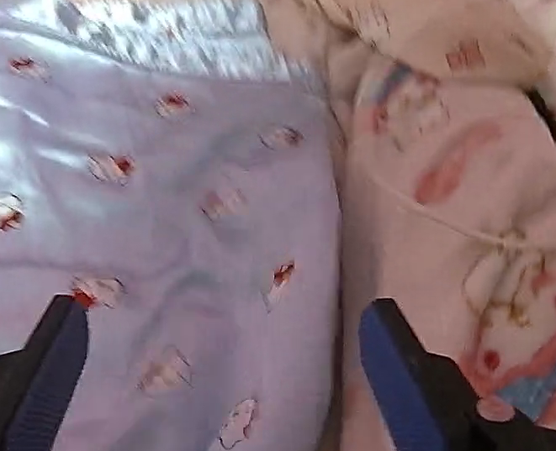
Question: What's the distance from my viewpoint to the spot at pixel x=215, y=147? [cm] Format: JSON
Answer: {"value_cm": 36.9}

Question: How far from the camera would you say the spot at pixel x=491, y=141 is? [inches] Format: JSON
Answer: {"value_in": 11.4}

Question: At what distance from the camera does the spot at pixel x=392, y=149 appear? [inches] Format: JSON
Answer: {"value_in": 13.8}

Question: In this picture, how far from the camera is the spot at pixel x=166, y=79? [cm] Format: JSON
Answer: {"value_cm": 37.9}

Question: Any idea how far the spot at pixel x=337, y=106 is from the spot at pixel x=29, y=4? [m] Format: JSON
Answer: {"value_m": 0.273}

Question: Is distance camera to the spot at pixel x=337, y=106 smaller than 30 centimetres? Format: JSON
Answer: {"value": false}

